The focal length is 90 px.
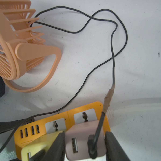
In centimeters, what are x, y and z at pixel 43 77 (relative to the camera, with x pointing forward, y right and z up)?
(20.5, -8.5, 0.7)

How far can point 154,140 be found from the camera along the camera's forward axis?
15.3 cm

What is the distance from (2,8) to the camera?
11.1 centimetres

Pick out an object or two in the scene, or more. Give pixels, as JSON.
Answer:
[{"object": "thin black cable", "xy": [114, 63]}, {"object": "pale pink cube adapter", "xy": [84, 131]}]

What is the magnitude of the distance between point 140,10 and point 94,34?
0.11 metres

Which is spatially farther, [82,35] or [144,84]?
[82,35]

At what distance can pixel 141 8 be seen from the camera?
21.3 cm

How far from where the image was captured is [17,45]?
111mm

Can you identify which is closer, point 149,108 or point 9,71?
point 9,71

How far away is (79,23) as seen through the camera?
22.7 centimetres

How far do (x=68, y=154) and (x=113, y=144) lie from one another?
40mm

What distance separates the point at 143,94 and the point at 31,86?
234mm

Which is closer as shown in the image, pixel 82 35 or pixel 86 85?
pixel 86 85

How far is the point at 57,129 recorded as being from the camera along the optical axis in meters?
0.15

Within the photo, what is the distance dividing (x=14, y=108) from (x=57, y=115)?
0.12 meters

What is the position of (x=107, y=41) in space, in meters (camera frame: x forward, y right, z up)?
(0.206, 0.059, 0.080)

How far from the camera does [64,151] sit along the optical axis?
0.264 ft

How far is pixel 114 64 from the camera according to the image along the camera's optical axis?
0.19 meters
